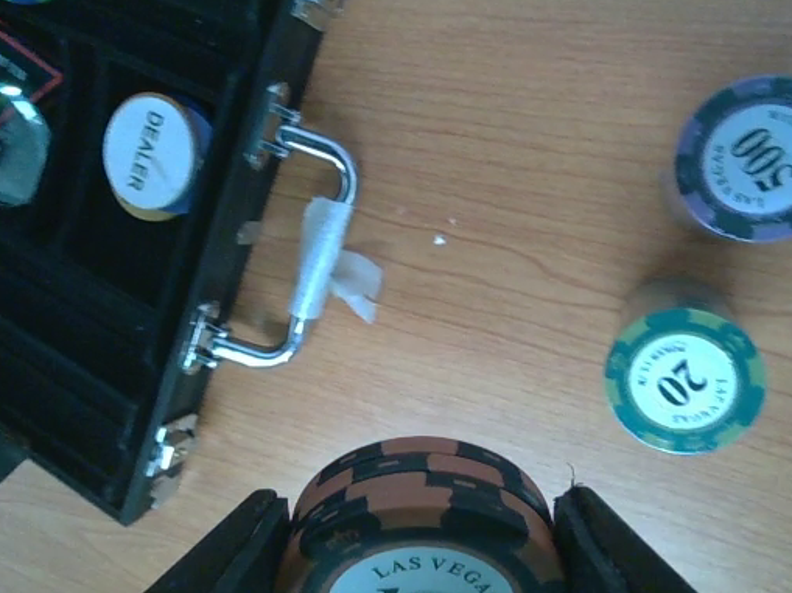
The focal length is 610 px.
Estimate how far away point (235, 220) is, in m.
0.254
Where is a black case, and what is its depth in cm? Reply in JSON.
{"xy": [58, 307], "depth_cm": 30.1}
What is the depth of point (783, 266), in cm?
20.8
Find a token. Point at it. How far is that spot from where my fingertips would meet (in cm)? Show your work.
Where the fingertips would meet: at (419, 518), depth ≈ 9.5 cm
Token: at (766, 156), depth ≈ 14.6 cm
Ahead = object depth - fingertip depth = 14.6 - 9.5 = 5.1 cm
Right of the fingertips ≈ 8.4 cm
Down from the fingertips ≈ -6.9 cm
Distance = √(ahead² + right² + down²) = √(5.1² + 8.4² + (-6.9)²) = 12.0 cm
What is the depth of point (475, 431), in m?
0.253
